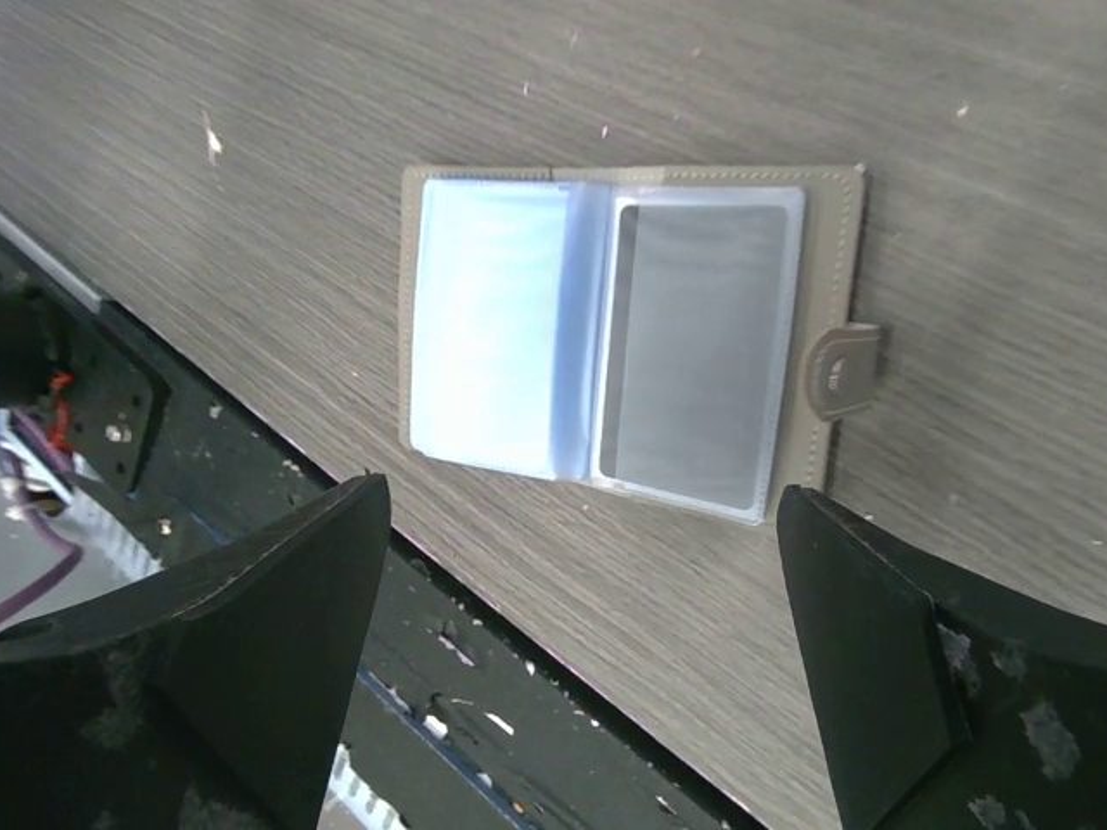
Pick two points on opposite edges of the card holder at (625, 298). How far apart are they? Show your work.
True span ≈ 10.2 cm
Opposite edges: (639, 168), (639, 497)
Apparent span = 497 − 168 = 329 px
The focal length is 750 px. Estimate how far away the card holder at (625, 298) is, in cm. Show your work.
Distance = focal length × true span / apparent span = 750 × 10.2 / 329 = 23.3 cm
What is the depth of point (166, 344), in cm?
37.2
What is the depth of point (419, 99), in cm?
27.4
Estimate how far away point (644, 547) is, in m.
0.250
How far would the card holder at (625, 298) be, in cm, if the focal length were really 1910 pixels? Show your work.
Distance = focal length × true span / apparent span = 1910 × 10.2 / 329 = 59.2 cm
